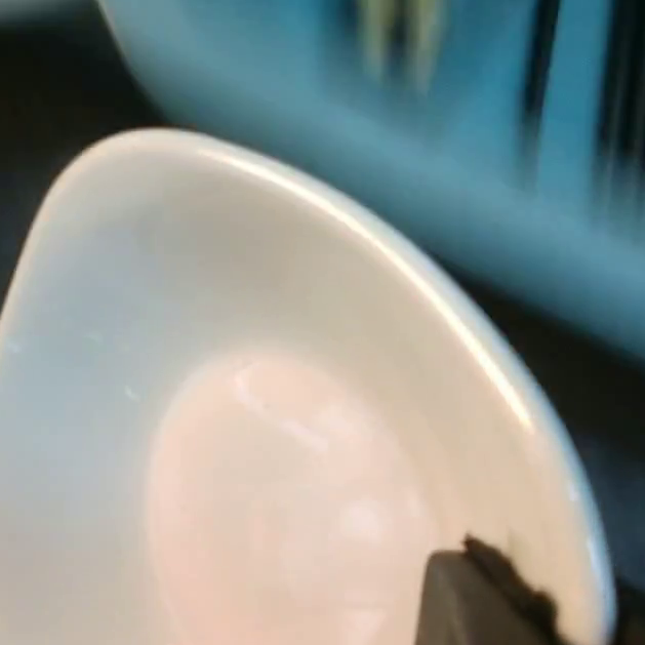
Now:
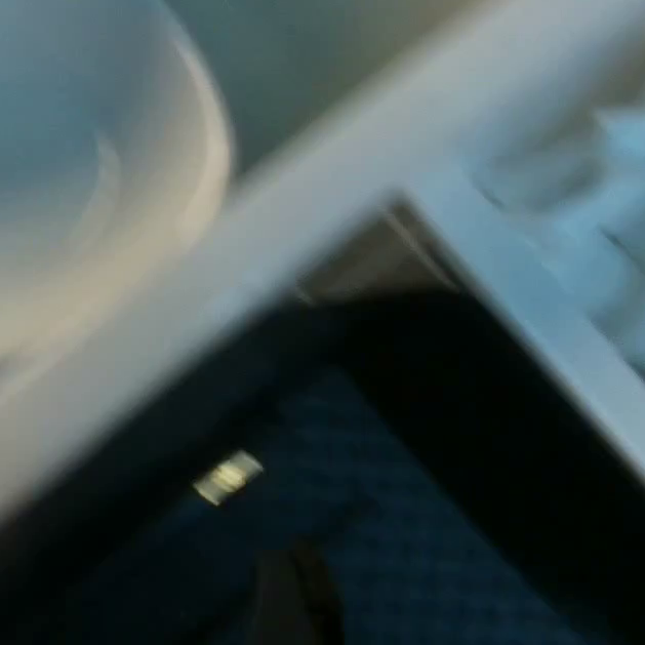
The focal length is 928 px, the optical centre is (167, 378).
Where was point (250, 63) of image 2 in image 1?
out of view
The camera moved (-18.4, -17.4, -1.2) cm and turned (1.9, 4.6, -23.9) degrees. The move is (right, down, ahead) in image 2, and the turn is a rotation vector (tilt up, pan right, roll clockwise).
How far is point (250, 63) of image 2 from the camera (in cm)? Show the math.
Match in image 1: out of view, so can't triangulate
Depth by eye ≈ 34.5 cm
